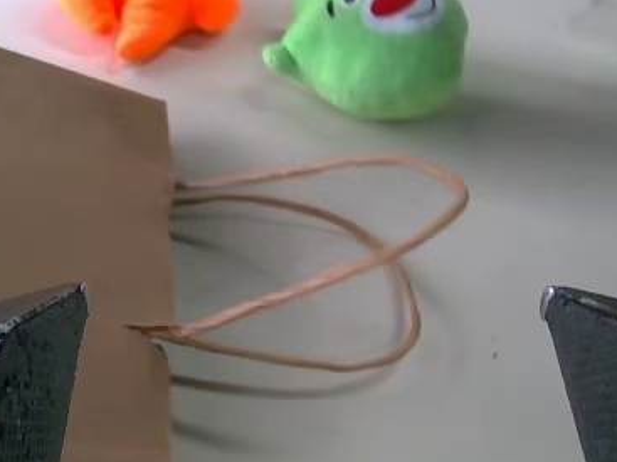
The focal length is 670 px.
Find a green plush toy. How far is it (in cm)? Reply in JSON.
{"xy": [377, 46], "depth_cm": 28.7}
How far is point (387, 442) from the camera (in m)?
0.20
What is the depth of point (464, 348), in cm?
22.0
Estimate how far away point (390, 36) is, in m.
0.29
